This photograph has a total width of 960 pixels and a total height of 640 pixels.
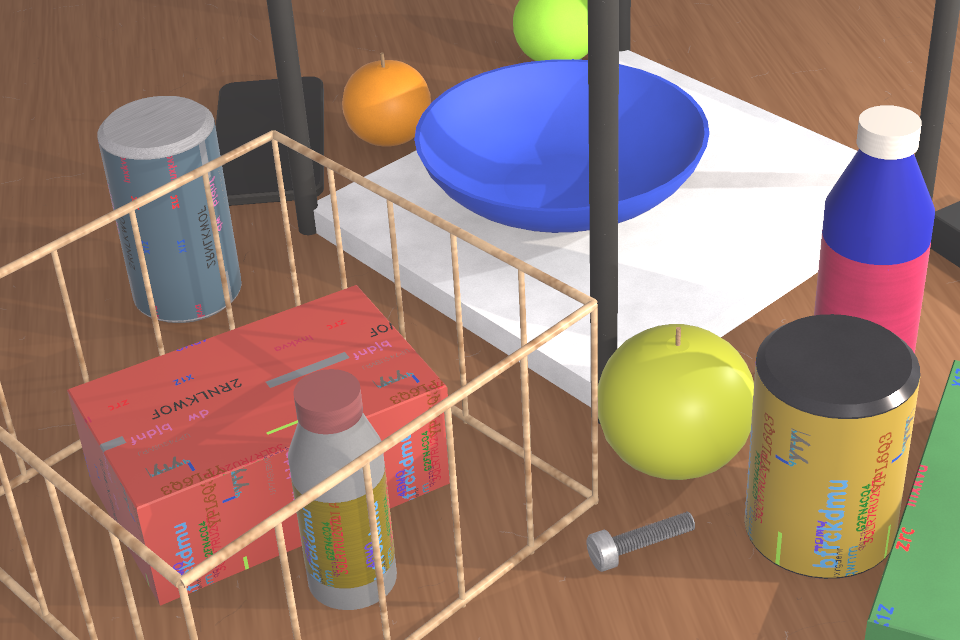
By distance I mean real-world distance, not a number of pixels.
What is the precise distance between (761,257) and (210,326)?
331 millimetres

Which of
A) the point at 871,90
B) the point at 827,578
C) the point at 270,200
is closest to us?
the point at 827,578

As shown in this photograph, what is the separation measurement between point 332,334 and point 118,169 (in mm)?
167

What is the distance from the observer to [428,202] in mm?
1030

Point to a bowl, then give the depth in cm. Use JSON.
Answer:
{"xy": [545, 143], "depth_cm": 107.1}

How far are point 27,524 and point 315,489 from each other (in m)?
0.247

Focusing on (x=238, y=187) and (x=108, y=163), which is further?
(x=238, y=187)

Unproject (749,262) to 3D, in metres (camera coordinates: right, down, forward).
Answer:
(0.160, -0.034, 0.962)

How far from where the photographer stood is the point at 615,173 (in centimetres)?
78.5

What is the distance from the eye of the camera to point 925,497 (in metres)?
0.770

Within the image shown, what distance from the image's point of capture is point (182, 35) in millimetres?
1268

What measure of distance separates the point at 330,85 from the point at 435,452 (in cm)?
44.4

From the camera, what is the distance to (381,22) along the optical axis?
127.0cm

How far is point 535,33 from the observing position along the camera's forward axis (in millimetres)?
1166

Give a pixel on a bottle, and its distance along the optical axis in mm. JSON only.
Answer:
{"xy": [878, 228], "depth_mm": 804}

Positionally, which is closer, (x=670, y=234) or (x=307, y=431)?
(x=307, y=431)

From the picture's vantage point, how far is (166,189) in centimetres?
85.0

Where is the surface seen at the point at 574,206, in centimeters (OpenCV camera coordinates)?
(5.9, -7.1, 101.1)

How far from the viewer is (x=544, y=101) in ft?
3.544
